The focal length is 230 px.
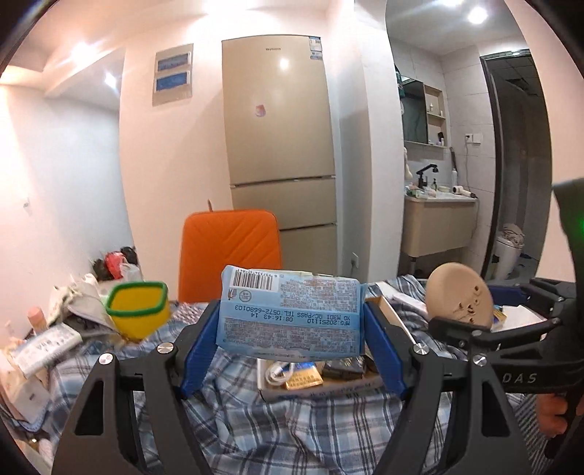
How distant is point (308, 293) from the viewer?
0.344 ft

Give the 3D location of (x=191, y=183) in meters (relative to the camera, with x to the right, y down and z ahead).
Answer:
(-0.698, -0.427, 1.433)

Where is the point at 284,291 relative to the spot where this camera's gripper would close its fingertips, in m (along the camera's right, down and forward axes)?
(-0.003, -0.012, -0.026)

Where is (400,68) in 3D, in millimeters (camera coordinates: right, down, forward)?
(957, -1531, 1337)

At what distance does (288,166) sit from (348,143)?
64.0 cm

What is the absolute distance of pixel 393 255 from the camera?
4.490 ft

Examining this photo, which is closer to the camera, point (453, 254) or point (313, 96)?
point (313, 96)

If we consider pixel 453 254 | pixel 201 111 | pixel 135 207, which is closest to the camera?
pixel 201 111

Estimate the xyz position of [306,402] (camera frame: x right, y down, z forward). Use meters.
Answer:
(0.020, 0.207, 0.241)

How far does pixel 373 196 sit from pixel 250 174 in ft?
2.307

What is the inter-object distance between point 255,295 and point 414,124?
1.989 m

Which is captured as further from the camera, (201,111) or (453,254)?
(453,254)

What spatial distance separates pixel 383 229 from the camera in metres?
1.291

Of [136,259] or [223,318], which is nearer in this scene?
[223,318]

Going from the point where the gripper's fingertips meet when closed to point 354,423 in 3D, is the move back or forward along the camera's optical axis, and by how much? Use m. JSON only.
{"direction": "forward", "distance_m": 0.084}

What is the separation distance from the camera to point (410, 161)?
1611mm

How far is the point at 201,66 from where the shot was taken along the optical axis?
1144mm

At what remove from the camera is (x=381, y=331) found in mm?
82

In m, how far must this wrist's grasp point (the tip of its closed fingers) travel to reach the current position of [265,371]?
0.226

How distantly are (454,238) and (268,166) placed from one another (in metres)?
1.483

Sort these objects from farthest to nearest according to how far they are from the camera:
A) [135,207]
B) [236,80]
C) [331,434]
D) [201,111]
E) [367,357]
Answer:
1. [135,207]
2. [201,111]
3. [236,80]
4. [367,357]
5. [331,434]

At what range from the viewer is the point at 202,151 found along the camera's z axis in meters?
1.374

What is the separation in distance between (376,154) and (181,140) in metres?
1.285

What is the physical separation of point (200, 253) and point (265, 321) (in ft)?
2.167

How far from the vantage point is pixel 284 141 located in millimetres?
980

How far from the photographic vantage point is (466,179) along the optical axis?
4.983 feet

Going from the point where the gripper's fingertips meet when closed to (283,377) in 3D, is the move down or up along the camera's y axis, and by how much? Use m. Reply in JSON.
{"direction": "down", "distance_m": 0.149}
